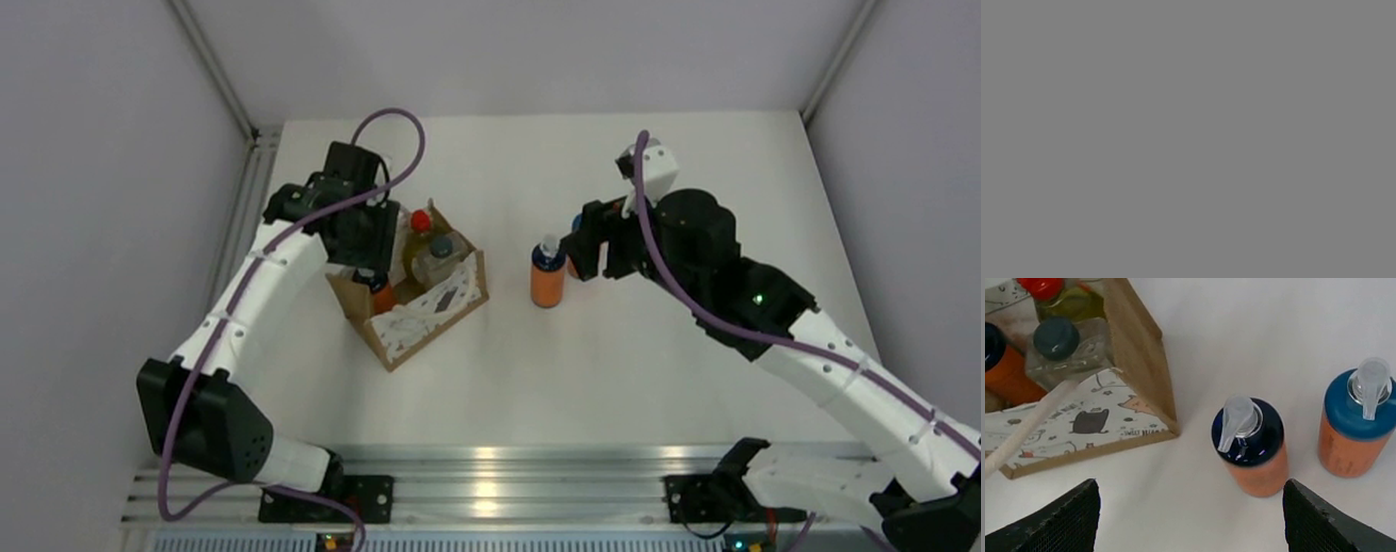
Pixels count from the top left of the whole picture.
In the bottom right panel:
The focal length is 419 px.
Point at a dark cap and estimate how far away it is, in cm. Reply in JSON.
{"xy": [1059, 339], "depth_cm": 32.7}
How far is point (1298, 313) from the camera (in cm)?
49.2
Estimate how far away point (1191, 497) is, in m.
0.446
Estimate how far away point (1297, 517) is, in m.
0.127
